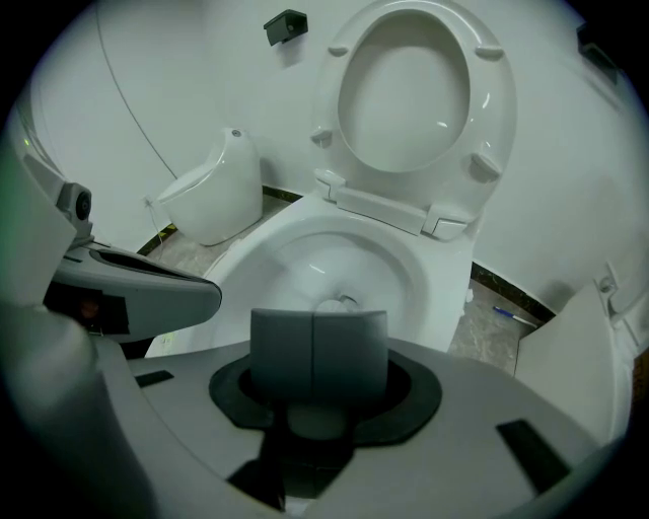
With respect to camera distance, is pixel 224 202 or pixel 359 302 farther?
pixel 224 202

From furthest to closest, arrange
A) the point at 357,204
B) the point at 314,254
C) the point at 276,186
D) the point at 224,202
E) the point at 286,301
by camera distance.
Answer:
the point at 276,186, the point at 224,202, the point at 314,254, the point at 286,301, the point at 357,204

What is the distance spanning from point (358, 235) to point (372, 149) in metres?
0.175

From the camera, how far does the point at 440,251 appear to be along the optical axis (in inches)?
8.58

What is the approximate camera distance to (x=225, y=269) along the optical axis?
0.222 m

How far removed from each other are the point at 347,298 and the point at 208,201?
2.784ft

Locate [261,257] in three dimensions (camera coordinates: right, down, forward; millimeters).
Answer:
(-125, 0, 272)

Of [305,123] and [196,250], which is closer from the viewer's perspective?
[305,123]

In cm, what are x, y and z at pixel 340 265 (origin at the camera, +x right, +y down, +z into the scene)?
(3.2, 1.9, 40.0)

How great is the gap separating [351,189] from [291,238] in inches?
6.20

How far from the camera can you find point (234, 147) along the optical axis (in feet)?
2.040

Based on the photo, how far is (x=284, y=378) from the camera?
62 millimetres

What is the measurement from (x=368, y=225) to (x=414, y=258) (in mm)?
107

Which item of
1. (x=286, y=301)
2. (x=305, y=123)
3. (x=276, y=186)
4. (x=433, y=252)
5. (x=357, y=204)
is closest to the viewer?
(x=433, y=252)

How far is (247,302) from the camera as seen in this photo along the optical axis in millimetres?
261

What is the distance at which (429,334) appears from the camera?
0.470ft

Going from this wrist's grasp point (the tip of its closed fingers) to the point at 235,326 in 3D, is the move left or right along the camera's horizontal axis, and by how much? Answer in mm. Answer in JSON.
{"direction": "left", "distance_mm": 152}

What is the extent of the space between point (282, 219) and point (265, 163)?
3.495ft

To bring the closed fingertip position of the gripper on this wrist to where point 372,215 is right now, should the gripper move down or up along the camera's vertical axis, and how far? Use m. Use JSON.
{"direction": "up", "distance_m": 0.133}

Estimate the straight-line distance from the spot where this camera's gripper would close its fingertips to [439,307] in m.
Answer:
0.156

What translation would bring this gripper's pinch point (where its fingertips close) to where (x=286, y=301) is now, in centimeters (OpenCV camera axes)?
(-9.1, 5.1, 24.1)

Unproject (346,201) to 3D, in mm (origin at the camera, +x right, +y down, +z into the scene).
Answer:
(36, -113, 293)

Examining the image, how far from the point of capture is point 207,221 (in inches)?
29.14

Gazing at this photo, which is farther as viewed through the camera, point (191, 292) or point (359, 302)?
point (359, 302)

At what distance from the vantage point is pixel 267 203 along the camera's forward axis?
1194mm

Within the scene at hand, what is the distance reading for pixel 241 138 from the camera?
636 millimetres

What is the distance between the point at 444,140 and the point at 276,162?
1079 millimetres
